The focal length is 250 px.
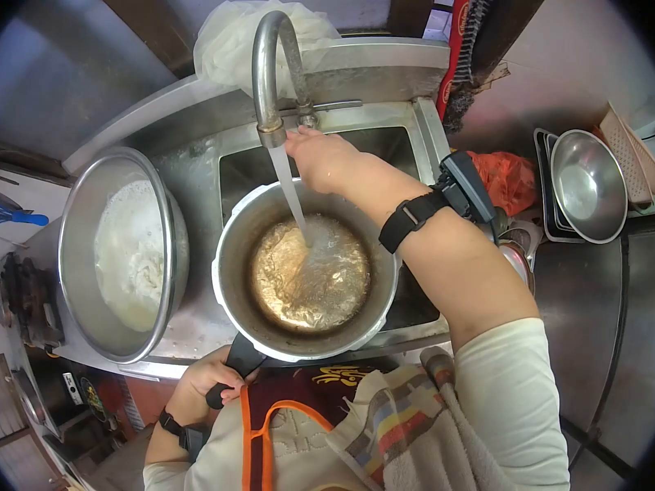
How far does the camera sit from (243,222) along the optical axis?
341mm

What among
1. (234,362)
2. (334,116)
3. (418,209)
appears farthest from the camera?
(334,116)

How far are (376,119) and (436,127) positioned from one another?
11.1cm

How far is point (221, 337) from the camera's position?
40.0 centimetres

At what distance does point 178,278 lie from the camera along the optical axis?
1.143ft

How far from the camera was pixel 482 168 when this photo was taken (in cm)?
55.1

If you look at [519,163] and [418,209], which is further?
[519,163]

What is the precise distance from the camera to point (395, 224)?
216 millimetres

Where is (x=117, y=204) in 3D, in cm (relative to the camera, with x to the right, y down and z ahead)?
(-43.7, -9.1, 38.6)

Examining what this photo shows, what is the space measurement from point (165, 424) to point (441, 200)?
45.5 cm

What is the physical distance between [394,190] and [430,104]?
30.9cm

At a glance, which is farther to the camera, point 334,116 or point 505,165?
point 505,165

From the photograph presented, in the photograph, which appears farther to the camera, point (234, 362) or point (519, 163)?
point (519, 163)

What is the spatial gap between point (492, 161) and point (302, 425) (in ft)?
2.335

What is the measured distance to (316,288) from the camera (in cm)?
44.6

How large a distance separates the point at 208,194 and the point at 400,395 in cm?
42.9

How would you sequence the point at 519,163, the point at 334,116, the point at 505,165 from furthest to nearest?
the point at 505,165 > the point at 519,163 > the point at 334,116

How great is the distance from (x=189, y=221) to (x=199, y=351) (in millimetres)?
247

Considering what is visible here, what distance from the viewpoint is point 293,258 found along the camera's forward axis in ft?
1.507

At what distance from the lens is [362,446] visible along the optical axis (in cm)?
16.4

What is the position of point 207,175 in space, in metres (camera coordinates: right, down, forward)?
(-0.222, -0.132, 0.418)

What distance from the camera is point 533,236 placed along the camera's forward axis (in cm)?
48.5

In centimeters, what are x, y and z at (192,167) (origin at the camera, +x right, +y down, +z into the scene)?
(-26.0, -15.4, 42.1)
